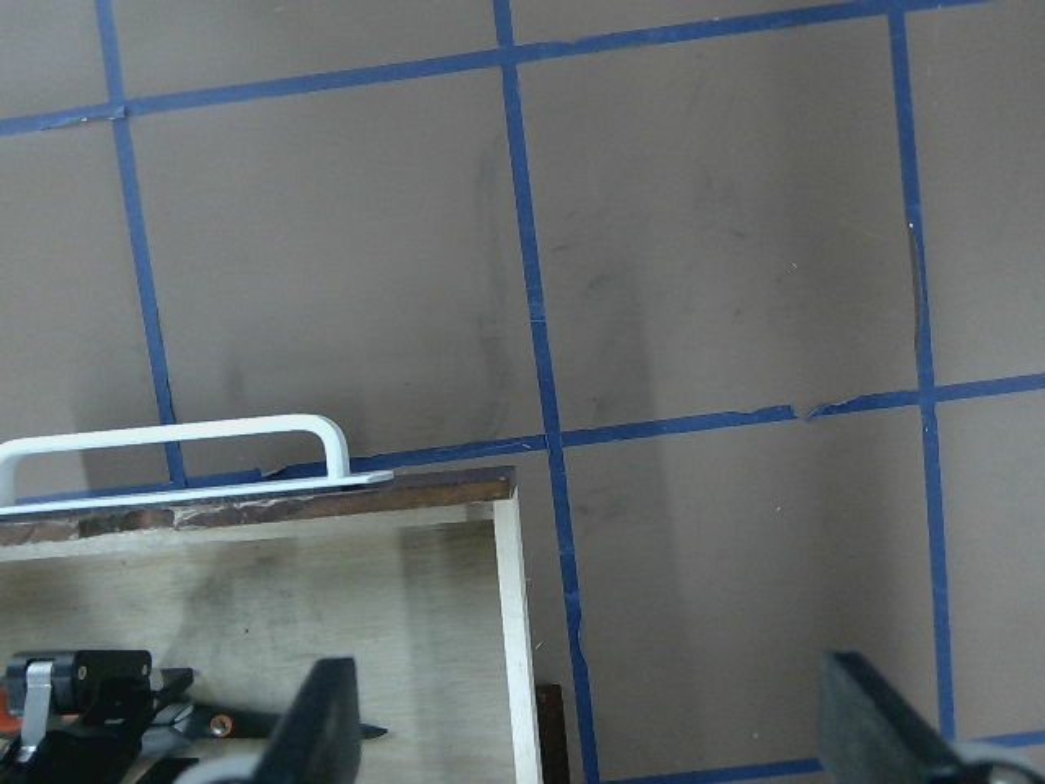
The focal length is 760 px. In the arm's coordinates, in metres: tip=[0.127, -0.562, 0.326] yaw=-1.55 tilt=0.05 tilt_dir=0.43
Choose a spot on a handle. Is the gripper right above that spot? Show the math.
Handle: pixel (284, 423)
Spot straight below the gripper: (557, 460)
Gap right in the image ≈ -0.124 m
Gap up in the image ≈ 0.039 m
Image right, in the arm's axes = (cos(yaw), sin(yaw)) = (cos(-1.55), sin(-1.55)) = (0.021, -1.000)
Image up, in the arm's axes = (-sin(yaw), cos(yaw)) = (1.000, 0.021)
Move = gap right × image right + gap up × image up = -0.124 × (0.021, -1.000) + 0.039 × (1.000, 0.021) = (0.036, 0.125) m
Goal = tip + move = (0.127, -0.562) + (0.036, 0.125) = (0.163, -0.437) m
Length of the move = √(0.036² + 0.125²) = 0.130 m
Lined up (within 0.02 m)? 0.130 ≥ 0.02, so no
